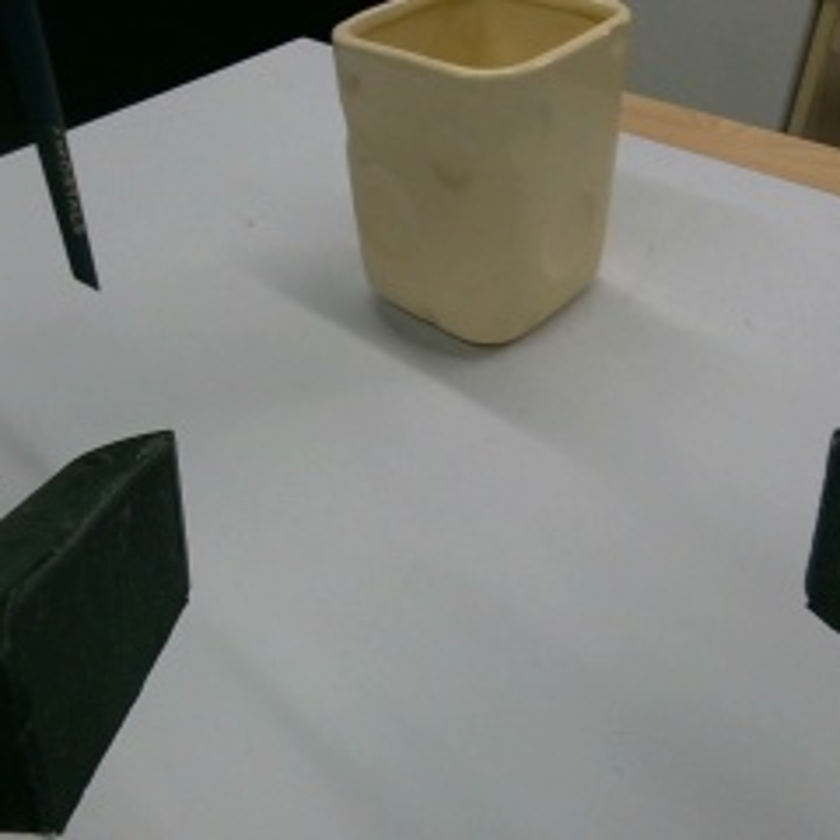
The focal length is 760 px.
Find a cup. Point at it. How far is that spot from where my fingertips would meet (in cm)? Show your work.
Where the fingertips would meet: pixel (489, 463), depth ≈ 11.2 cm
Cup: pixel (477, 78), depth ≈ 22.2 cm
Ahead = object depth - fingertip depth = 22.2 - 11.2 = 11.0 cm
Right of the fingertips ≈ 0.5 cm
Down from the fingertips ≈ -10.6 cm
Distance = √(ahead² + right² + down²) = √(11.0² + 0.5² + (-10.6)²) = 15.3 cm
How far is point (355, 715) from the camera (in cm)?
19.8
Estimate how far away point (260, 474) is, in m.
0.261
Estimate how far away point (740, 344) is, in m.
0.295
